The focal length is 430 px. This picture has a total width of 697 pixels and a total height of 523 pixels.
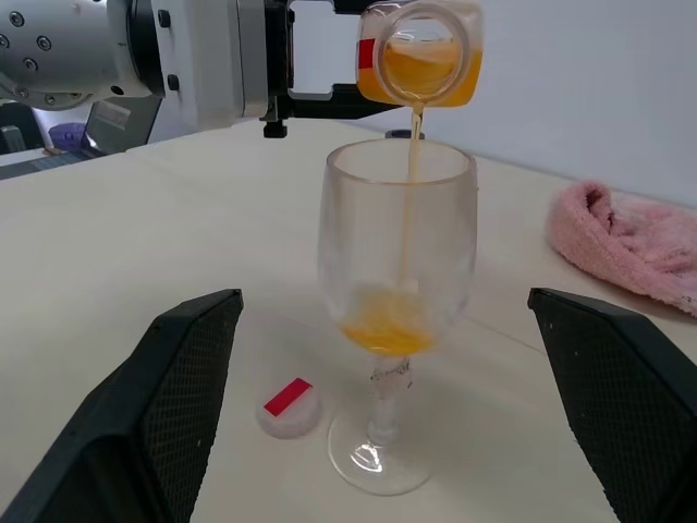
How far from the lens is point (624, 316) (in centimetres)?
7.5

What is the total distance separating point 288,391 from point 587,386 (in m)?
0.208

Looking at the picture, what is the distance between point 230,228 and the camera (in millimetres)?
467

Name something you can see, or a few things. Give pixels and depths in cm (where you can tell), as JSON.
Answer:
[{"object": "white cap", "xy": [292, 406], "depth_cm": 25.4}, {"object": "wine glass", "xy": [395, 271]}]

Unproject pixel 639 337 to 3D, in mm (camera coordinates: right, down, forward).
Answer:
(49, 13, 70)

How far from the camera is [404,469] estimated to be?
23.4cm

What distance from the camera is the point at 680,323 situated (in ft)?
1.096

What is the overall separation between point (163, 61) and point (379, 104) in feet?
0.300

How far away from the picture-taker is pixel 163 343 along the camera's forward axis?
0.069m

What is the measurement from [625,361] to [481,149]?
0.631m

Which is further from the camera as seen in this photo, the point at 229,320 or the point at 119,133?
the point at 119,133

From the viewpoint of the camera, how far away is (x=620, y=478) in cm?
7.0

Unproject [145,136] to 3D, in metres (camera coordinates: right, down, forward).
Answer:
(-0.423, -0.267, 0.919)

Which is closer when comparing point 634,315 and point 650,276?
point 634,315

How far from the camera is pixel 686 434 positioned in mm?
58

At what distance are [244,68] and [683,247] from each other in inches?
14.34

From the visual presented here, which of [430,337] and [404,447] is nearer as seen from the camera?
[430,337]

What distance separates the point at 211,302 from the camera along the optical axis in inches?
3.36
